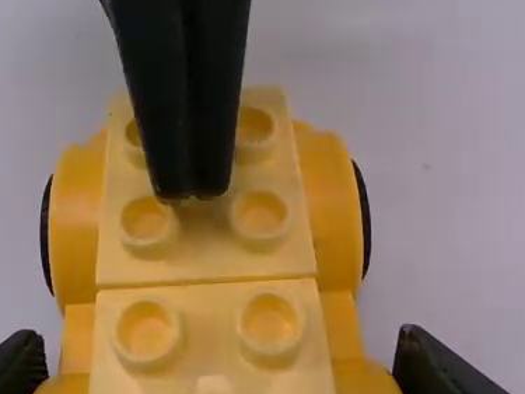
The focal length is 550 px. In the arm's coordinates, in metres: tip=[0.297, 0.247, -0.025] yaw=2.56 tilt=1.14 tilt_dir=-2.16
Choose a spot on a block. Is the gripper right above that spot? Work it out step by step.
Block: pixel (210, 390)
Spot straight below the gripper: (218, 359)
Offset right in the image ~ -0.001 m
Offset up in the image ~ -0.013 m
Image right, in the arm's axes = (cos(yaw), sin(yaw)) = (cos(2.56), sin(2.56)) = (-0.836, 0.549)
Image up, in the arm's axes = (-sin(yaw), cos(yaw)) = (-0.549, -0.836)
Move = offset right * image right + offset up * image up = -0.001 * (-0.836, 0.549) + (-0.013) * (-0.549, -0.836) = (0.008, 0.010) m
Target = tip + move = (0.297, 0.247) + (0.008, 0.010) = (0.305, 0.257) m
Distance to move = sqrt(0.008**2 + 0.010**2) = 0.013 m
Lined up (within 0.02 m)? 0.013 < 0.02, so yes
